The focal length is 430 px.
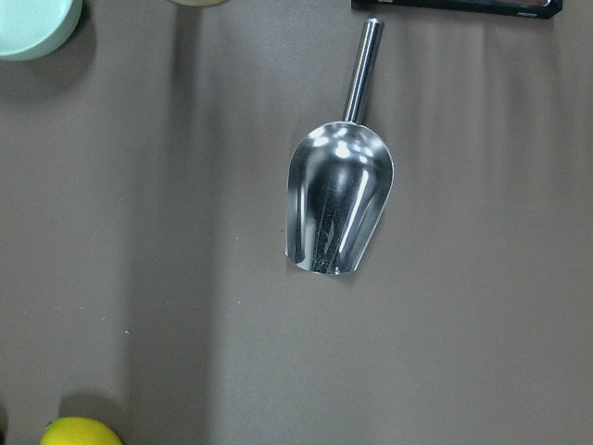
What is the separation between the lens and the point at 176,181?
432mm

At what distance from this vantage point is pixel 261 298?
0.432 meters

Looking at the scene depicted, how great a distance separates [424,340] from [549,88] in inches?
11.56

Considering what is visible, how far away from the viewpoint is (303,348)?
432 mm

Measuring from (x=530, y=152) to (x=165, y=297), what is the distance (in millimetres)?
403

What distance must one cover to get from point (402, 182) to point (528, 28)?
211 millimetres

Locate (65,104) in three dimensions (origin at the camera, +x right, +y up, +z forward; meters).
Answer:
(-0.233, 0.117, 0.430)

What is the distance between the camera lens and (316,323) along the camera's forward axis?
1.421 feet

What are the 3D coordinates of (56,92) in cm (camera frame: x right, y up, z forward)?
(-24.2, 13.0, 43.0)

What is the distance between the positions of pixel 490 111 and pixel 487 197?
90 millimetres

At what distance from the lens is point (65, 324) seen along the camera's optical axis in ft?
1.392

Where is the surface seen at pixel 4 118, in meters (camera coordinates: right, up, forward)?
(-0.294, 0.103, 0.427)

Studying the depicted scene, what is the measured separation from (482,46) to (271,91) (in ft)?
0.739

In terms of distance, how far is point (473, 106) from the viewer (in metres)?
0.444

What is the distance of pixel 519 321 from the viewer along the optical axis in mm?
441

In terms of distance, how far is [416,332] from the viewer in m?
0.437

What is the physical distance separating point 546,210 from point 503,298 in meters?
0.102

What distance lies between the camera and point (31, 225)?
1.396 ft
